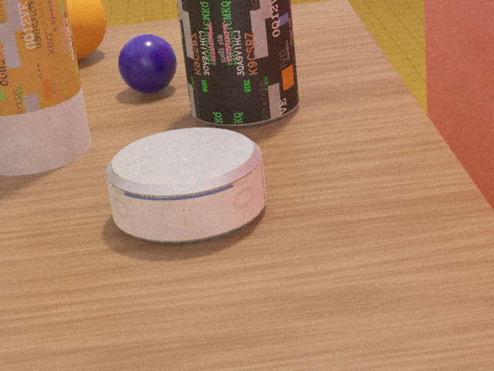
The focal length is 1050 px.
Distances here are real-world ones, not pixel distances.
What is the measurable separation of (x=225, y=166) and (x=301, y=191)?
0.06 metres

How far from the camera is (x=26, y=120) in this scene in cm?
64.1

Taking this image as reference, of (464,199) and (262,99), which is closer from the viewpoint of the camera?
(464,199)

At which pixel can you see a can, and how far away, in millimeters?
(186,185), 532 millimeters

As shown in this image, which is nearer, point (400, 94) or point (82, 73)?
point (400, 94)

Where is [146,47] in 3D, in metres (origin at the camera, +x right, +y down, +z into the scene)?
(-0.072, -0.098, 0.746)

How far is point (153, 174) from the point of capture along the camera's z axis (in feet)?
1.80

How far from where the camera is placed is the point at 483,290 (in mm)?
478

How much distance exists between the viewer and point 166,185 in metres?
0.53

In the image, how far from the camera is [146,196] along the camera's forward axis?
1.756 feet

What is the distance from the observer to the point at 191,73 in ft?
2.25

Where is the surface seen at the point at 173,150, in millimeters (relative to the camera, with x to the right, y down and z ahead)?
(-40, -19, 575)

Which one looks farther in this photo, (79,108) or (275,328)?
(79,108)

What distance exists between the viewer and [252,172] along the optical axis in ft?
1.80

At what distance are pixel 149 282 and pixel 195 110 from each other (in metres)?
0.21

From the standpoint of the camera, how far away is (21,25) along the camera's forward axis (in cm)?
61.8

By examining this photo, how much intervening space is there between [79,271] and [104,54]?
0.37 m

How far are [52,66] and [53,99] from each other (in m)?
0.02
